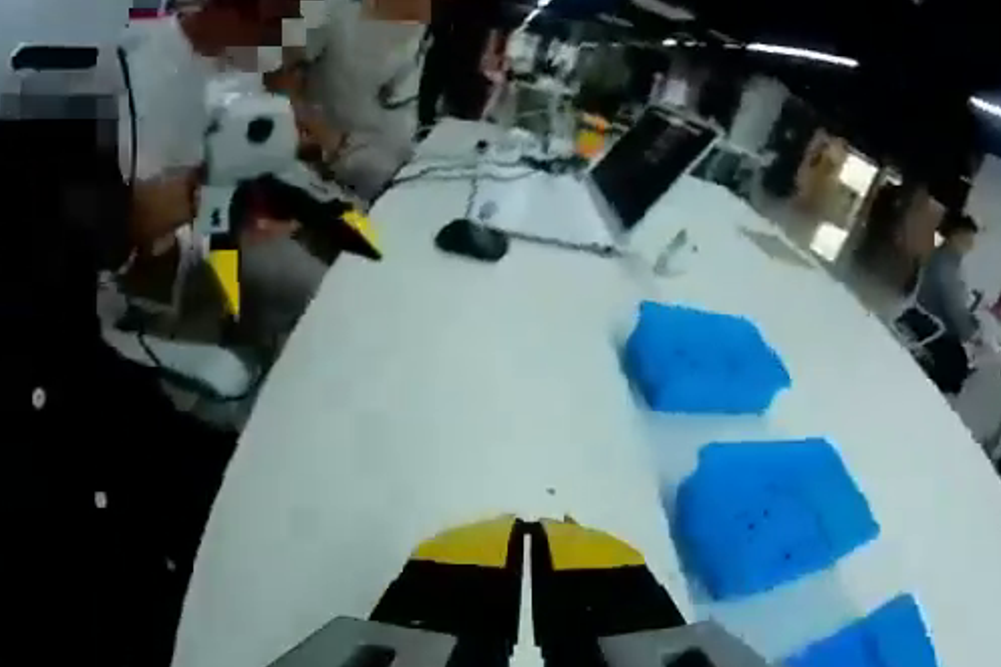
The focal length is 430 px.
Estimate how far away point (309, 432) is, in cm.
28.5
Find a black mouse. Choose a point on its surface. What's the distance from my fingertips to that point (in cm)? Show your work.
Where the fingertips would meet: at (560, 493), depth ≈ 12.8 cm
Black mouse: at (464, 238), depth ≈ 55.4 cm
Forward = object depth - fingertip depth = 55.4 - 12.8 = 42.6 cm
Right of the fingertips ≈ -9.1 cm
Down from the fingertips ≈ -16.2 cm
Straight-line distance = sqrt(forward^2 + right^2 + down^2) = sqrt(42.6^2 + (-9.1)^2 + (-16.2)^2) = 46.5 cm
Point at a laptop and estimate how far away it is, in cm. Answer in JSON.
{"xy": [581, 212], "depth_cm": 78.1}
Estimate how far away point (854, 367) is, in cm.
57.5
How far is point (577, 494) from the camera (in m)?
0.298
